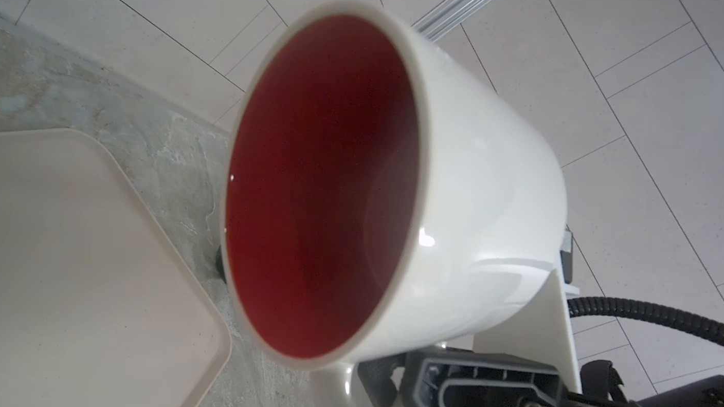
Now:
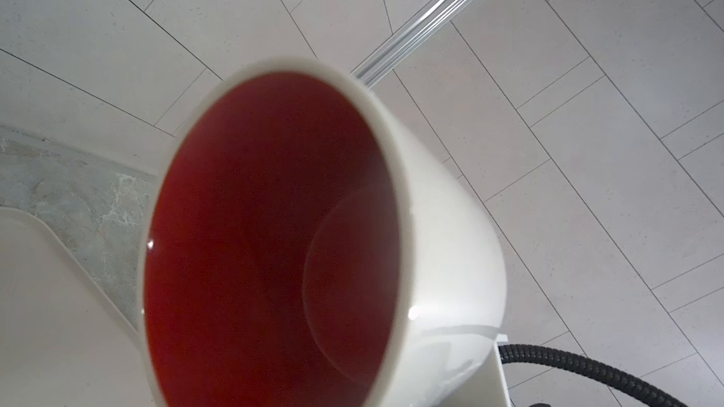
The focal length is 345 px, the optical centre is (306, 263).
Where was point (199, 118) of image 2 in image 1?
moved
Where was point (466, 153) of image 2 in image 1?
[529, 122]
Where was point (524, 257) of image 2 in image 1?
[578, 239]
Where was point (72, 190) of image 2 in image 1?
[131, 122]
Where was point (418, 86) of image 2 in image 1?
[485, 45]
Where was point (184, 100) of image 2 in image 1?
[242, 40]
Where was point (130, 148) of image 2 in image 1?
[183, 87]
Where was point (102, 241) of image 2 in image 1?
[157, 176]
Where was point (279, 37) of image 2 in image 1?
out of view
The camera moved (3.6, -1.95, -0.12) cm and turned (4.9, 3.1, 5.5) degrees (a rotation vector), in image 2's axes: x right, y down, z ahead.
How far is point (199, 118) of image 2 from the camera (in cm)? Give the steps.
In image 1: it moved, so can't triangulate
Estimated depth ≈ 7.9 cm
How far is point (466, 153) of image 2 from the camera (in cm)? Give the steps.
In image 1: (529, 122)
Lens distortion: small, but non-square pixels can throw off triangulation
Estimated depth ≈ 62.0 cm
